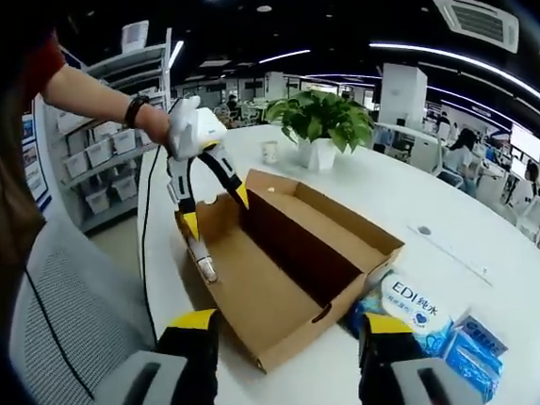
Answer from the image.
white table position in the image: (450, 223)
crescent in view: False.
